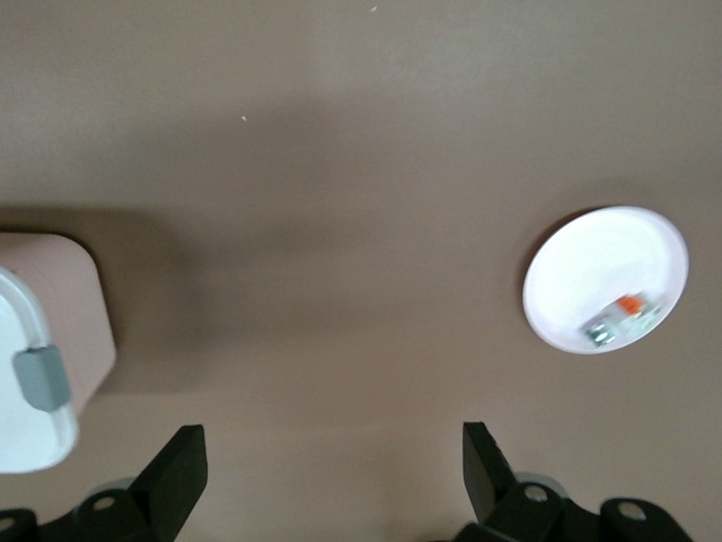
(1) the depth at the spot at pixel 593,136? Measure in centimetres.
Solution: About 46.1 cm.
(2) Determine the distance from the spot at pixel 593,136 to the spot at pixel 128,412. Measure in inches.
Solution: Close to 26.9 in.
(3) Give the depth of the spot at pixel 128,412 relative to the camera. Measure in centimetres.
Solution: Roughly 60.7 cm from the viewpoint.
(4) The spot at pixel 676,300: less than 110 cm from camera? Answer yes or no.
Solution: Yes.
